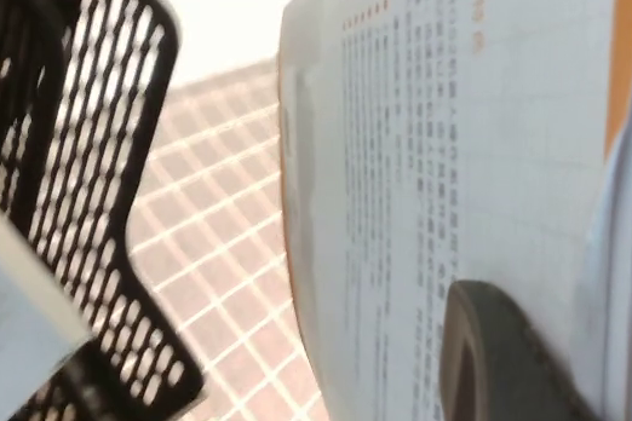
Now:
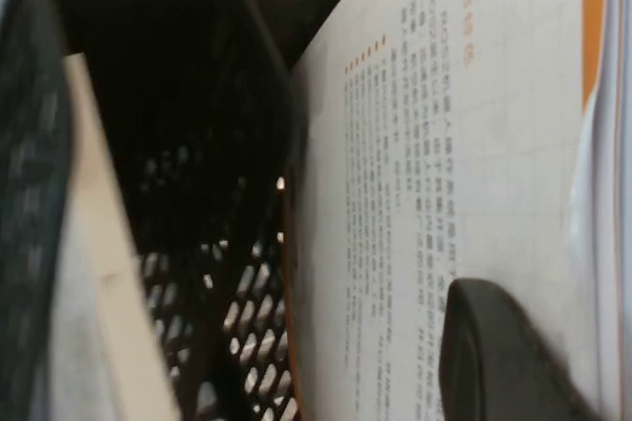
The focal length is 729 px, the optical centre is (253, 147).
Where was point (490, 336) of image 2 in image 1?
on the gripper
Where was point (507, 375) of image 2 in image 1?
on the gripper
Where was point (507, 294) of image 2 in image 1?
on the gripper
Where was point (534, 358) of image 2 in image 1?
on the gripper
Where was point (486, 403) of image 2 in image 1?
on the gripper
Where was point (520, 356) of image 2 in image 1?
on the gripper
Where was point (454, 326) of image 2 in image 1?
on the gripper
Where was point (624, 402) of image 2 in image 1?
on the gripper
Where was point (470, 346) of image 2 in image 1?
on the gripper
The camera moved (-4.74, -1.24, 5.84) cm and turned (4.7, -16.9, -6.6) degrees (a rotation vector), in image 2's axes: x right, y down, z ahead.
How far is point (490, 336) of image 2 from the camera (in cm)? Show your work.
In image 1: it moves with the camera, so can't triangulate
Estimated depth ≈ 9.0 cm
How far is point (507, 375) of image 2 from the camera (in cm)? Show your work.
In image 1: it moves with the camera, so can't triangulate
Estimated depth ≈ 8.1 cm
